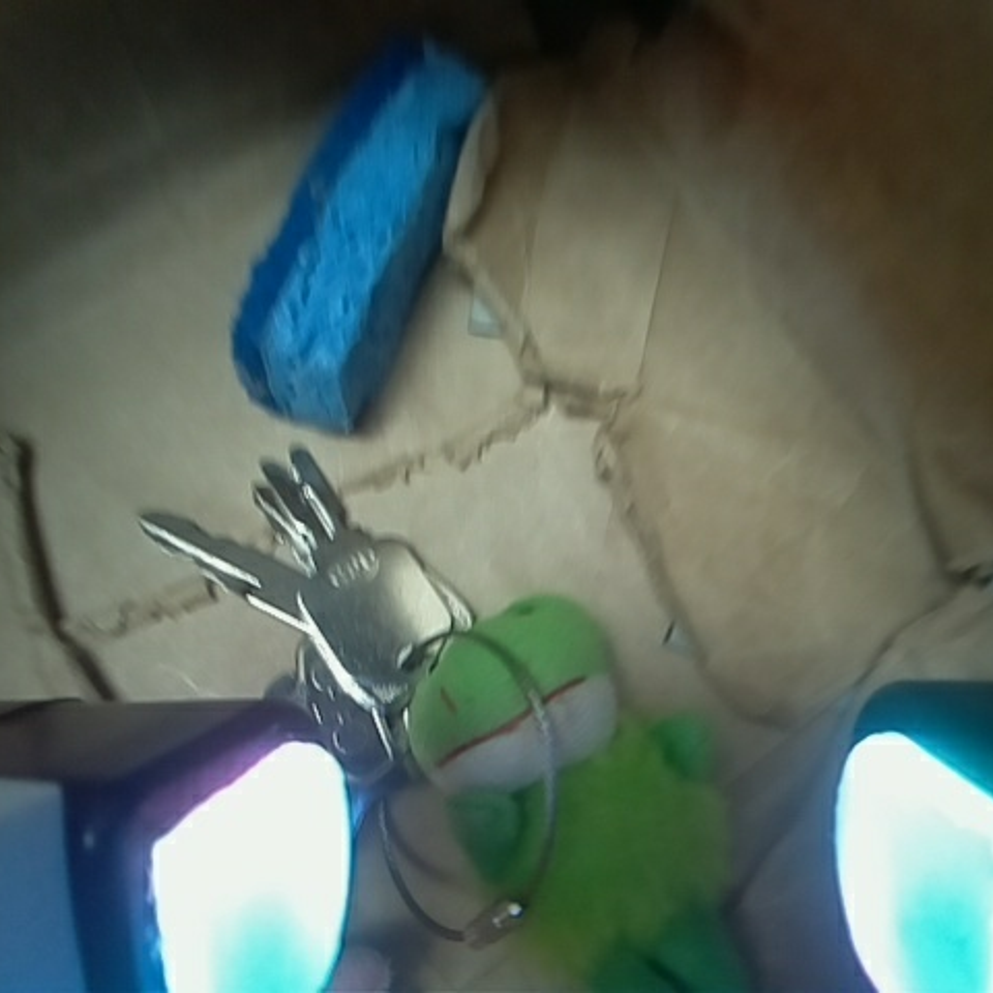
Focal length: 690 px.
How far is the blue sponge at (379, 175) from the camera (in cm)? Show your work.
Physical span ≈ 7.5 cm
Endpoints: (281, 417), (435, 42)
Span in the image = √((435 - 281)² + (417 - 42)²) = 405 px
Distance from the camera = focal length × physical span / span in the image = 690 × 7.5 / 405 = 12.8 cm
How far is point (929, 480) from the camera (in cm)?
14.0
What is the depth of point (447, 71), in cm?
12.3
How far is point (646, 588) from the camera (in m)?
0.14
